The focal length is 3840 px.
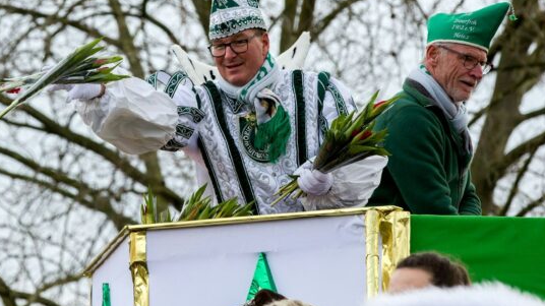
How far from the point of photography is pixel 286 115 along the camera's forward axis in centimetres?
1516

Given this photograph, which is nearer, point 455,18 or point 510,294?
point 510,294

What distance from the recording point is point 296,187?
47.4ft

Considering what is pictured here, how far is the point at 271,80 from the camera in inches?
602

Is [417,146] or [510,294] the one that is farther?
[417,146]

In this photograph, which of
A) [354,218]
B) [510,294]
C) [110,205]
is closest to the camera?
[510,294]

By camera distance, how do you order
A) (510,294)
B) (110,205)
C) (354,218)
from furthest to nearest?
1. (110,205)
2. (354,218)
3. (510,294)

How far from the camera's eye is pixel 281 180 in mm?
15055

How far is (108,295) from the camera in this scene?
584 inches

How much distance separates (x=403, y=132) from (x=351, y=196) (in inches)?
16.2

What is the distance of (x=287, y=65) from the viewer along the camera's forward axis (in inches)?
648

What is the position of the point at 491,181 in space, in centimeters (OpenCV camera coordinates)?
(149, 19, 2606)

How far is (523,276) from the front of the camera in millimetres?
13357

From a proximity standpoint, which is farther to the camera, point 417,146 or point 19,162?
point 19,162

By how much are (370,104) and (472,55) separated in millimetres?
1246

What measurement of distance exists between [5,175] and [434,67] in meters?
12.6

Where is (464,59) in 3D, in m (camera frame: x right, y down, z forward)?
(0.75, -0.37, 15.09)

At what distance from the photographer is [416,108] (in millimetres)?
14721

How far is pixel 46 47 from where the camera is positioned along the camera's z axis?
1021 inches

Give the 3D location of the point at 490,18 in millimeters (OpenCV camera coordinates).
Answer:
(863, -531, 15186)

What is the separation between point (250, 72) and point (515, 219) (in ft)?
7.07

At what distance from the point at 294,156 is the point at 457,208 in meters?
0.69

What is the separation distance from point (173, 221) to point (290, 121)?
1.10 metres
